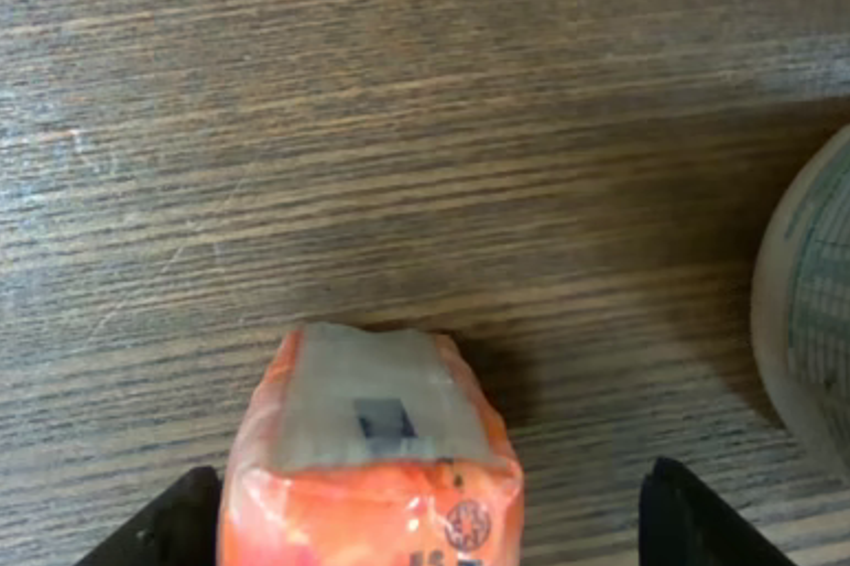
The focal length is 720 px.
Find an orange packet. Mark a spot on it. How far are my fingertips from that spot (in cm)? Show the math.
Where the fingertips would meet: at (429, 505), depth: about 9.5 cm
Orange packet: at (375, 474), depth: about 6.9 cm
Ahead = object depth - fingertip depth = 6.9 - 9.5 = -2.6 cm
Right of the fingertips: about -0.5 cm
Down from the fingertips: about -1.2 cm
Distance = sqrt(ahead^2 + right^2 + down^2) = sqrt((-2.6)^2 + (-0.5)^2 + (-1.2)^2) = 2.9 cm
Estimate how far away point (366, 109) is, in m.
0.107
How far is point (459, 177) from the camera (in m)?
0.109
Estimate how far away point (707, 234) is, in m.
0.115
